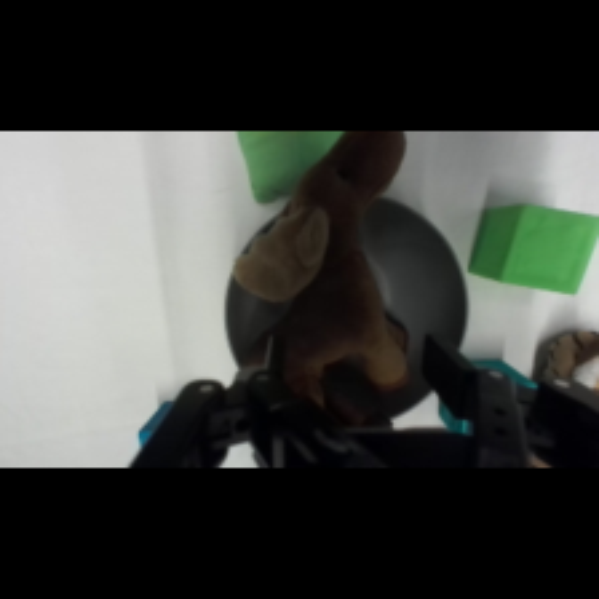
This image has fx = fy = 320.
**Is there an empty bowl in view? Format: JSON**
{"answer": false}

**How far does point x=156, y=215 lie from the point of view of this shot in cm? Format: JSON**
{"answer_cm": 28.1}

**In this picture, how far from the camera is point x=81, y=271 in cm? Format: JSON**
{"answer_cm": 29.4}

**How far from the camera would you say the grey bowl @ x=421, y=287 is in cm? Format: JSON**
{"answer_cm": 27.1}

